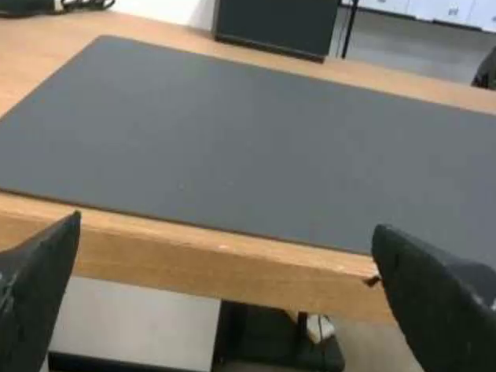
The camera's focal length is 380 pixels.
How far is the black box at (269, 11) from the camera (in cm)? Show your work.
Actual span ≈ 20.8 cm
Opposite edges: (215, 0), (333, 25)
Span in the image = √((333 − 215)² + (25 − 0)²) = 121 px
Distance from the camera = focal length × actual span ÷ span in the image = 380 × 20.8 ÷ 121 = 65.3 cm
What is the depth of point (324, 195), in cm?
28.1
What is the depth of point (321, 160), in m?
0.33
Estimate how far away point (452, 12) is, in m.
2.72
